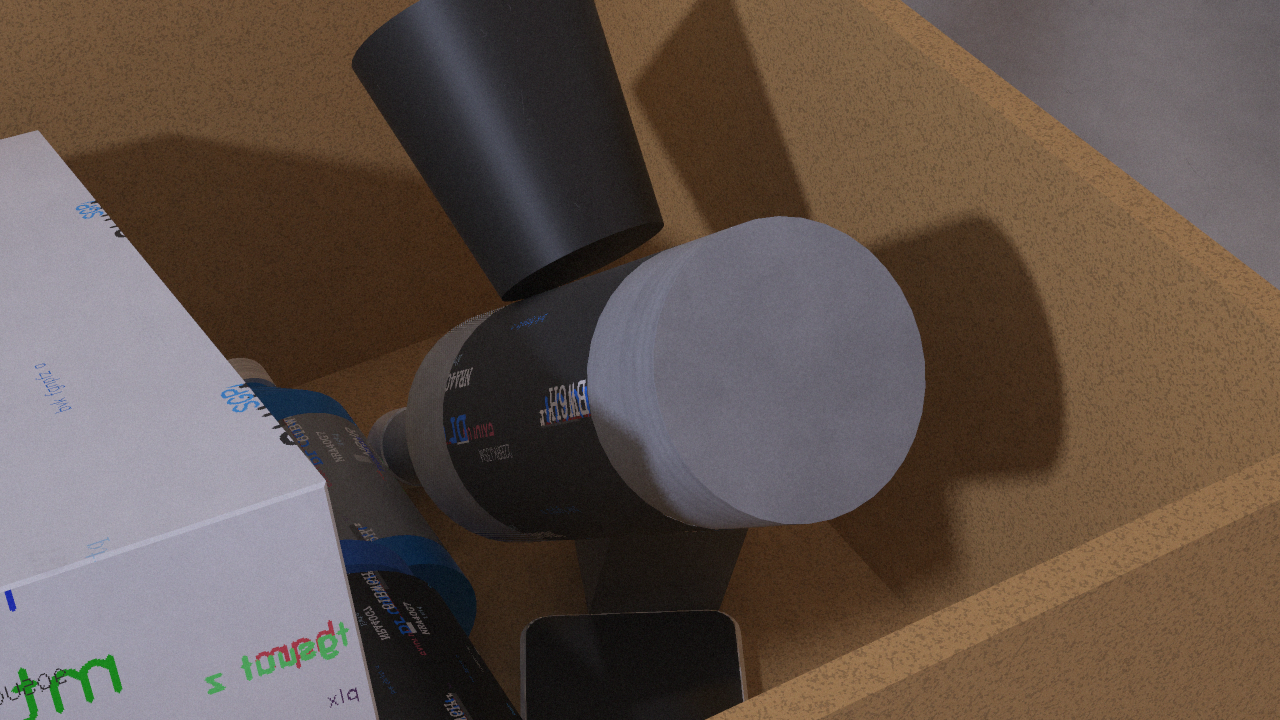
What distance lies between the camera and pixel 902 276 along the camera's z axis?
672 millimetres

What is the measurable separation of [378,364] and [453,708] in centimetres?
27.4

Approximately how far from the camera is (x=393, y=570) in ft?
2.121

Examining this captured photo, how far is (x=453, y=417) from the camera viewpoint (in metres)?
0.631

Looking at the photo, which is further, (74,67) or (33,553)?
(74,67)

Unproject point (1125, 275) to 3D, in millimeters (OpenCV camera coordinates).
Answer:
(130, -23, 569)

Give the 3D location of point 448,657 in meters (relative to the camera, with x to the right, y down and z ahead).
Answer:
(-0.055, 0.086, 0.613)

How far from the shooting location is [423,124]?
2.009 feet

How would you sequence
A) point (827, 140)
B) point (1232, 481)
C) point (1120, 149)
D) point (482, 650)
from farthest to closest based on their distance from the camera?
1. point (1120, 149)
2. point (482, 650)
3. point (827, 140)
4. point (1232, 481)

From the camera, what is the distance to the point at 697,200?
30.83 inches

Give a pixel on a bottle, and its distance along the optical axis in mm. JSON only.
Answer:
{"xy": [671, 394], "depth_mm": 506}

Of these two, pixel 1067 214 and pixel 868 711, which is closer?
pixel 868 711

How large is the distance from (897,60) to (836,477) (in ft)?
0.537

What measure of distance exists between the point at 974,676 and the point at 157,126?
0.398 m

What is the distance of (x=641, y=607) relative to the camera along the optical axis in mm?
735

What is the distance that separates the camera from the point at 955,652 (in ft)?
1.452

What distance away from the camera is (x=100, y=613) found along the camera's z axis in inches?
15.93

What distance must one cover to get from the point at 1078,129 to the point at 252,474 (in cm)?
63.1
